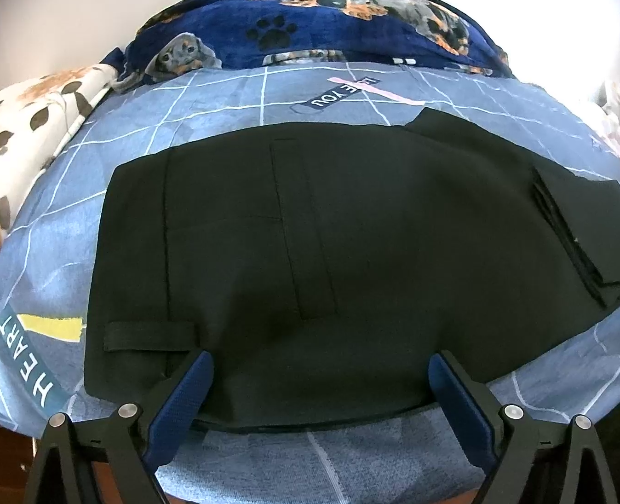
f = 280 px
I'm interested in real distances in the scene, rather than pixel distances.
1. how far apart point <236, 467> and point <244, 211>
About 12.6 cm.
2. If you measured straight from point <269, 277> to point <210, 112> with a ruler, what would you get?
About 25.5 cm.
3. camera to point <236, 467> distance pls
About 9.6 cm.
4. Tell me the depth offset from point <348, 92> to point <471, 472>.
About -22.4 cm.
